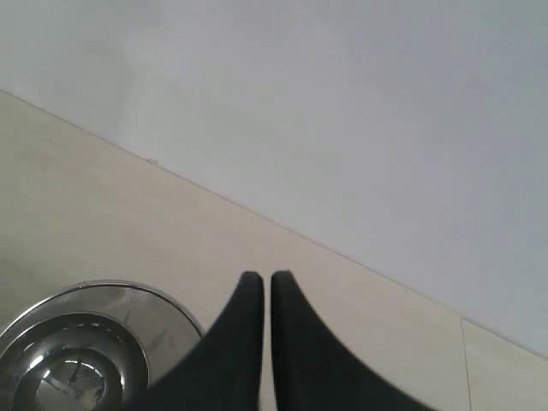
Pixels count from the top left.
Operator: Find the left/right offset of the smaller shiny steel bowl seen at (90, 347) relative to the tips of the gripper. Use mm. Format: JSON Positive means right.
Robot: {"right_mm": -169}
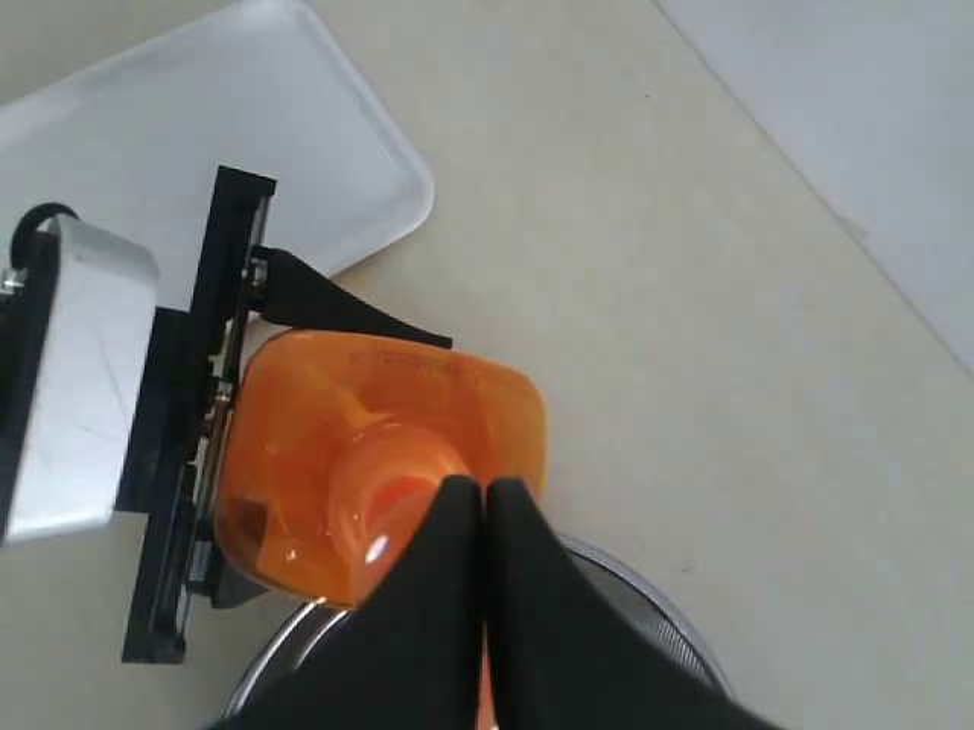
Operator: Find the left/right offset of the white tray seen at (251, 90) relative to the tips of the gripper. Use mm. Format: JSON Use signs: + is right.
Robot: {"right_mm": -124}
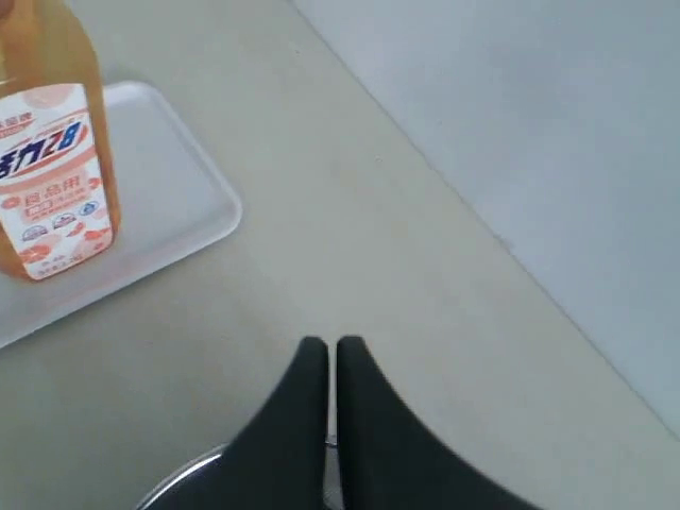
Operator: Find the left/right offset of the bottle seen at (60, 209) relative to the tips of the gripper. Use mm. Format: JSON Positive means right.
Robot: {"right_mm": -157}
